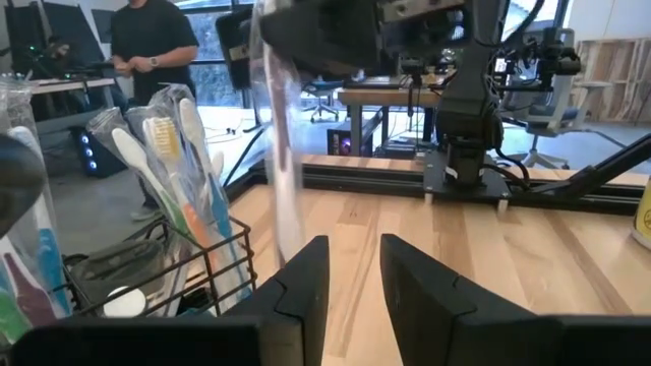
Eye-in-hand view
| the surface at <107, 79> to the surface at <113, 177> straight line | 1083mm |
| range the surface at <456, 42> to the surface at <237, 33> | 153mm |
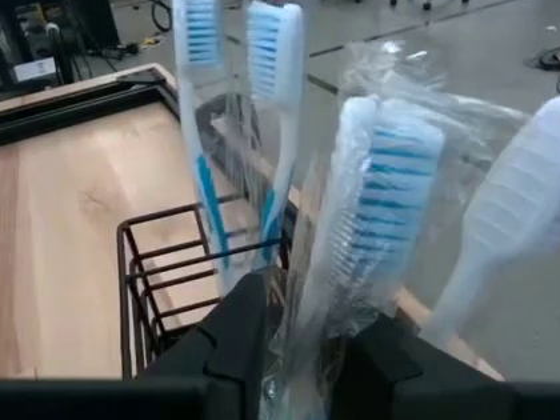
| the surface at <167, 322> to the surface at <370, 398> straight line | 232mm |
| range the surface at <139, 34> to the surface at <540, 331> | 3940mm |
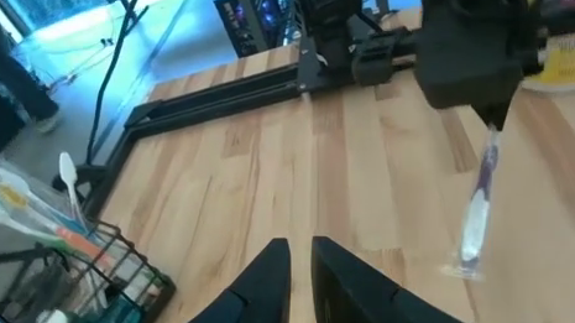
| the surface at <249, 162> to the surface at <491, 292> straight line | 320mm |
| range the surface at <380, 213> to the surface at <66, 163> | 315mm |
